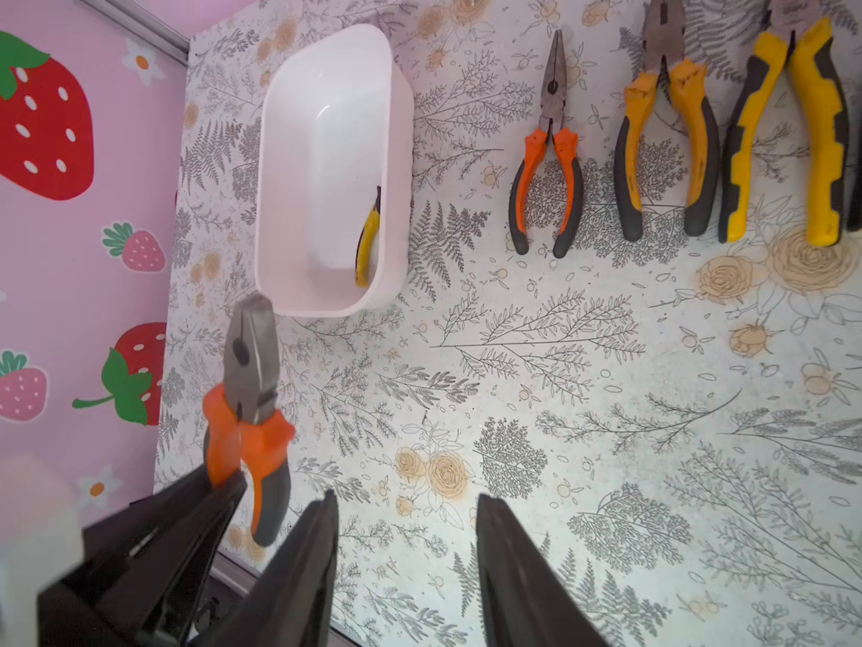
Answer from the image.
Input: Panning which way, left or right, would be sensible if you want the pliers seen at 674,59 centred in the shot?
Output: right
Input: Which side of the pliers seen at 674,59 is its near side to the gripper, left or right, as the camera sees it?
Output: left
